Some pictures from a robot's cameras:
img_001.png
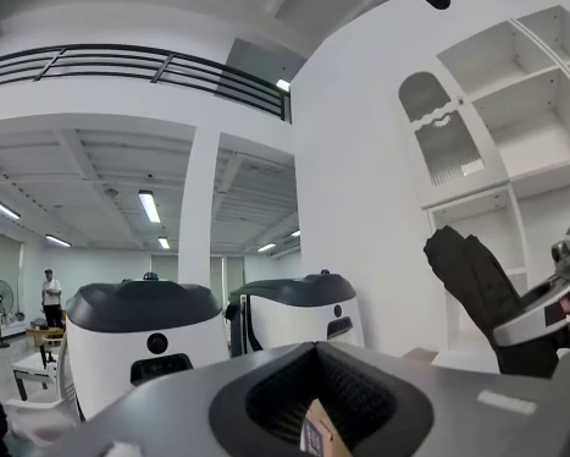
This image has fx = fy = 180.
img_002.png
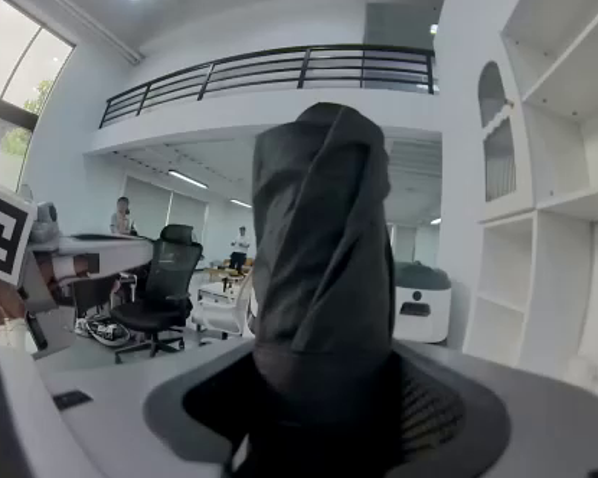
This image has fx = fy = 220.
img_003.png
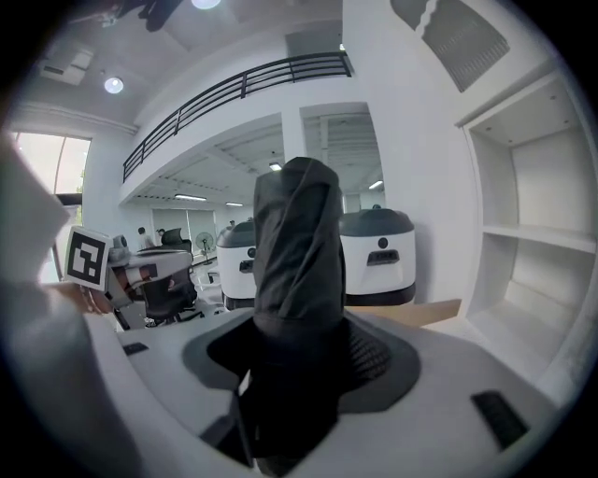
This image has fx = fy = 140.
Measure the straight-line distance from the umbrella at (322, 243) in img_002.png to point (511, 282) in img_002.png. My estimate is 3.0 feet.
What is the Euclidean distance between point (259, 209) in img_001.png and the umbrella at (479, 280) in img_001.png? About 12.5 feet apart.
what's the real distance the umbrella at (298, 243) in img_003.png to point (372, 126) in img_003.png My estimate is 9.6 feet.
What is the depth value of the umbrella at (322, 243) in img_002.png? Close to 0.3 feet.
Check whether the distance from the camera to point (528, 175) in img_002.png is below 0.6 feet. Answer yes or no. no
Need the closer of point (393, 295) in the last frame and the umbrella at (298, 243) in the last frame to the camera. That's the umbrella at (298, 243) in the last frame.
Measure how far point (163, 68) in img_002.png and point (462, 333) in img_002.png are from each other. Just about 18.0 feet.
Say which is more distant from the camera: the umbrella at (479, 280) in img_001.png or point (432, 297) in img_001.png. Point (432, 297) in img_001.png is the farther one.
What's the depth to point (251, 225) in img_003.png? The depth is 2.3 feet.
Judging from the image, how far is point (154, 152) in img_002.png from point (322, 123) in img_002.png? My estimate is 15.9 feet.
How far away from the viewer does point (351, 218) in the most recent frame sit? Roughly 2.1 feet from the viewpoint.
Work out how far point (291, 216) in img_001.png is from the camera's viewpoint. Point (291, 216) in img_001.png sits about 14.1 feet away.
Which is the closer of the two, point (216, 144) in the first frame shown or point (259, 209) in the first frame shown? point (216, 144) in the first frame shown
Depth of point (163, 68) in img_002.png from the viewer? Depth: 10.1 feet.
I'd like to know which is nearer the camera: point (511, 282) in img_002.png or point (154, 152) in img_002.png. The closer one is point (511, 282) in img_002.png.
